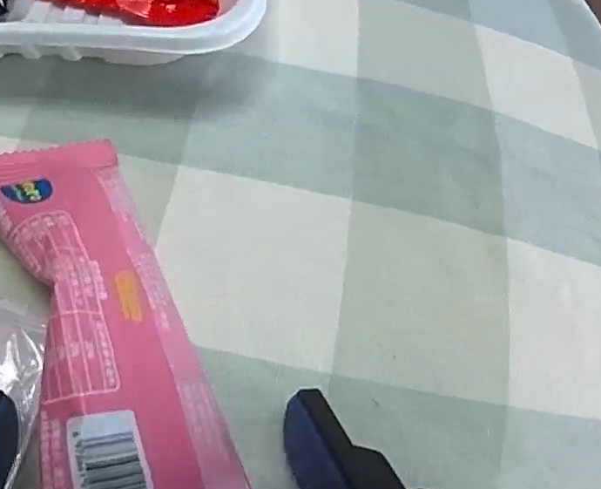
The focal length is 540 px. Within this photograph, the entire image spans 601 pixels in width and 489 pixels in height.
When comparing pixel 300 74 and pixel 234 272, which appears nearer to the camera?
pixel 234 272

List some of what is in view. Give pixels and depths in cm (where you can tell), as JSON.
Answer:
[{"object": "tray", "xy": [8, 43]}, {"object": "pink packet", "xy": [121, 356], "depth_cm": 10.3}, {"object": "counter", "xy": [452, 182], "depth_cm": 16.7}]

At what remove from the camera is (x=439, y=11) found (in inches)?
8.23

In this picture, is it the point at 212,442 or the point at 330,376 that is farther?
the point at 330,376

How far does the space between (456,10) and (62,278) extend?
0.196 meters

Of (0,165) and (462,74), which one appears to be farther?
(462,74)

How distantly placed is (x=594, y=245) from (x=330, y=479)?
0.431ft

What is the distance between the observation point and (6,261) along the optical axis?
12.9 centimetres

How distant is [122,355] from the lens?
0.337 feet

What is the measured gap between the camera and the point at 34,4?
0.174 meters

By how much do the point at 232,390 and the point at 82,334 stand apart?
4.2 cm

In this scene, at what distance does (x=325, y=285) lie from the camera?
14.3 cm

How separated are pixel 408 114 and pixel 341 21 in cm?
4.9

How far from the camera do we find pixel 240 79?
0.171m

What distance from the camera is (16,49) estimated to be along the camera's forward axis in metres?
0.157

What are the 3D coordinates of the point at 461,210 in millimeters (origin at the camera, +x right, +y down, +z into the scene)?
(51, -11, 163)

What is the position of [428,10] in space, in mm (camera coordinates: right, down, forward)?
(59, -97, 208)

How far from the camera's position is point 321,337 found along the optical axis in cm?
13.6
